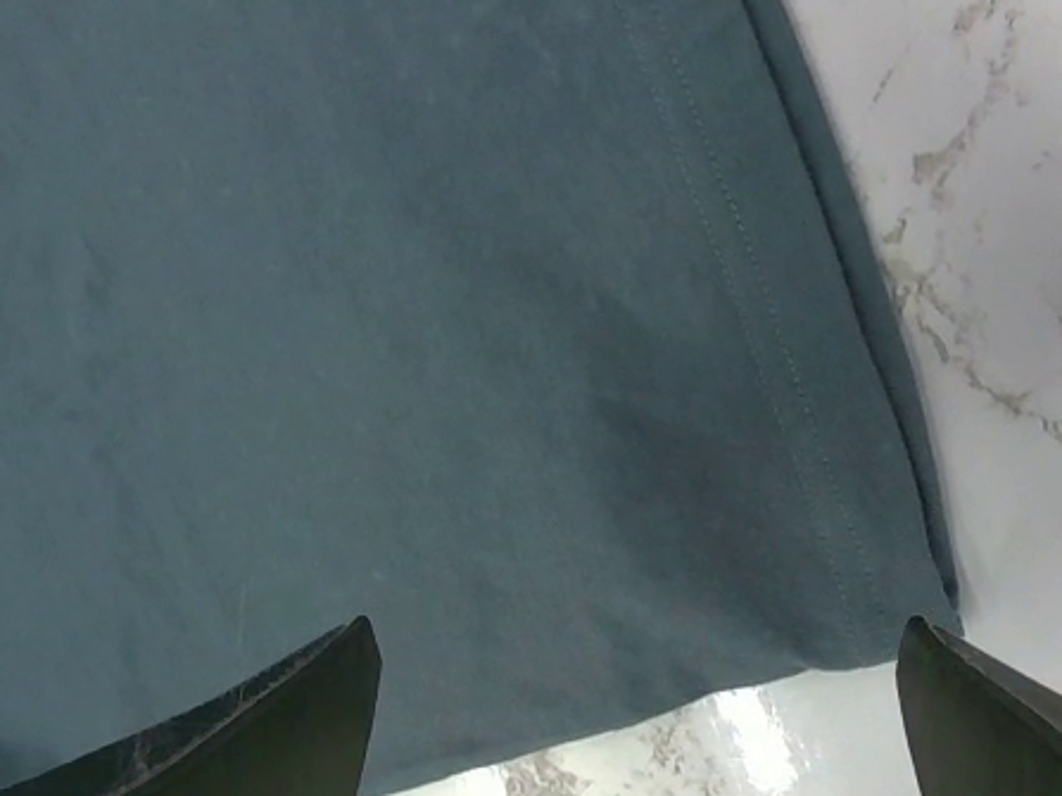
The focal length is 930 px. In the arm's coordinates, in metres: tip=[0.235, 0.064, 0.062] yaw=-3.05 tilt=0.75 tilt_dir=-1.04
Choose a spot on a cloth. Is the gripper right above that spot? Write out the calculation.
Cloth: at (416, 288)
Spot straight below the gripper: (725, 572)
Gap right in the image ≈ -0.071 m
Gap up in the image ≈ 0.059 m
Image right, in the arm's axes = (cos(yaw), sin(yaw)) = (cos(-3.05), sin(-3.05)) = (-0.996, -0.091)
Image up, in the arm's axes = (-sin(yaw), cos(yaw)) = (0.091, -0.996)
Move = gap right · image right + gap up · image up = -0.071 · (-0.996, -0.091) + 0.059 · (0.091, -0.996) = (0.076, -0.052) m
New position = tip + move = (0.235, 0.064) + (0.076, -0.052) = (0.311, 0.012) m
Distance to move = √(0.076² + (-0.052)²) = 0.092 m
Lined up (within 0.02 m)? 0.092 ≥ 0.02, so no
